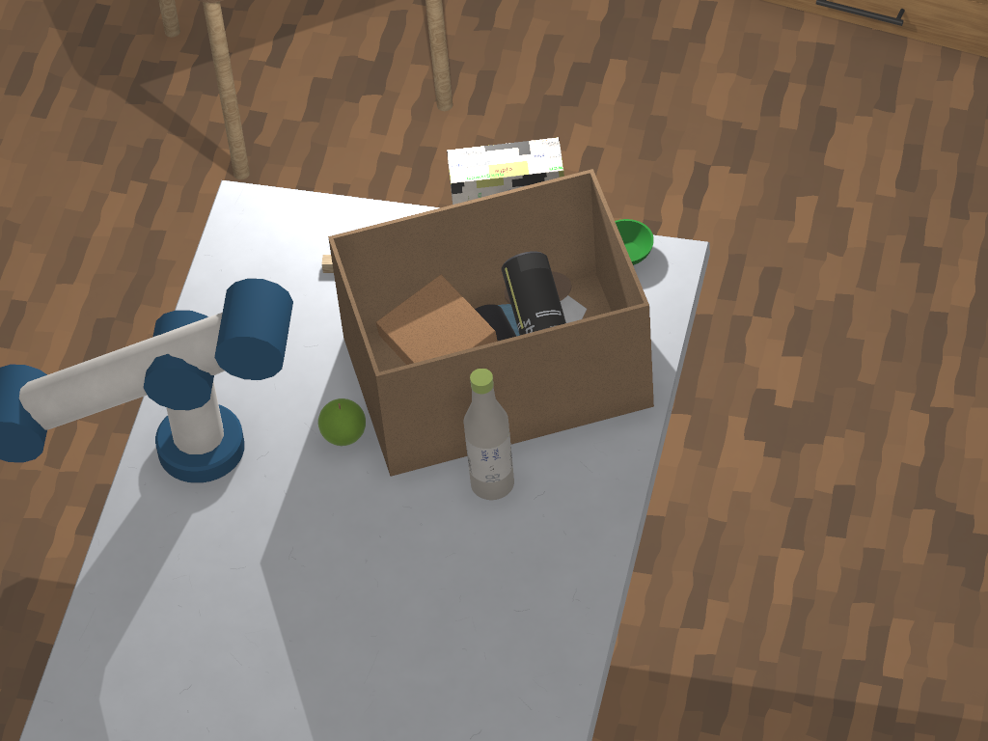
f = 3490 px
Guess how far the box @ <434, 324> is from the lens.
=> Roughly 4.77 meters from the viewpoint.
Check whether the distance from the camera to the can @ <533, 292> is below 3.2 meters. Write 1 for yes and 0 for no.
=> 0
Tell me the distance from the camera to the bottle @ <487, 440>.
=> I'd say 4.66 meters.
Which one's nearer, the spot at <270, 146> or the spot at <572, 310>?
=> The spot at <572, 310> is closer.
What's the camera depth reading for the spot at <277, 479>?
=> Roughly 4.81 meters from the viewpoint.
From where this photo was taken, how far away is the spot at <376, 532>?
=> 4.74 meters.
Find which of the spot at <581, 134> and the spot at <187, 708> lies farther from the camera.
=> The spot at <581, 134>, it's more distant.
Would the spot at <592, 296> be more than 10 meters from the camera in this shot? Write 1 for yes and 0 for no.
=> 0
